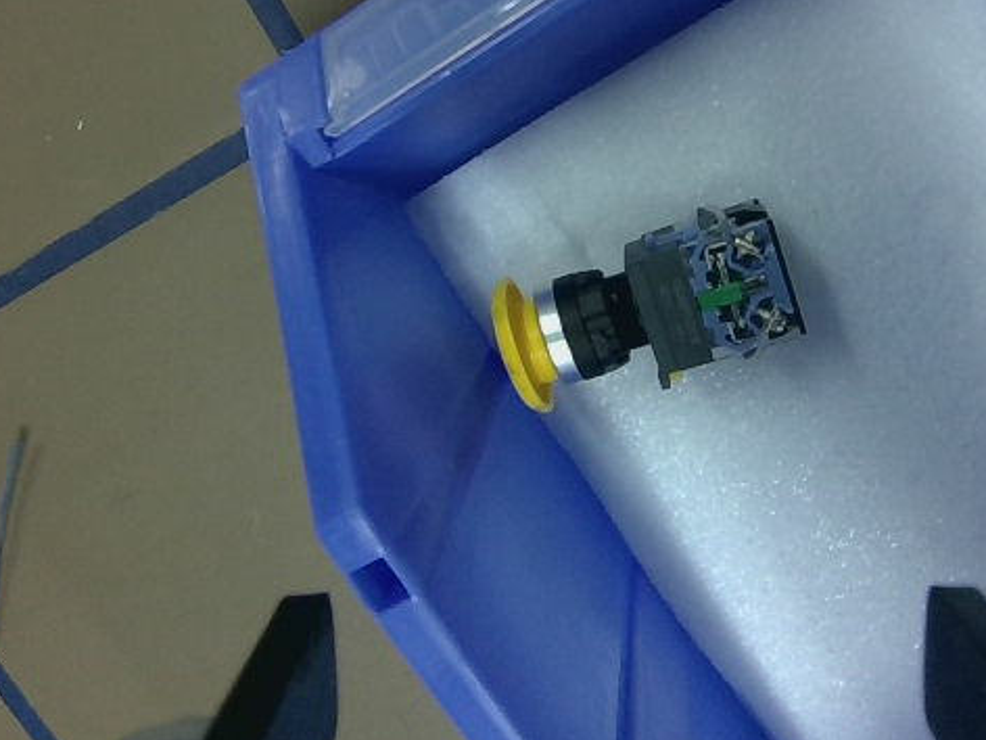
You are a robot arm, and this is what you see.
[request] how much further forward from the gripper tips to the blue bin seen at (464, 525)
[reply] 0.063 metres along the approach axis.
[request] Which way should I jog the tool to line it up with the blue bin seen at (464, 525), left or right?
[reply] Left for the blue bin seen at (464, 525).
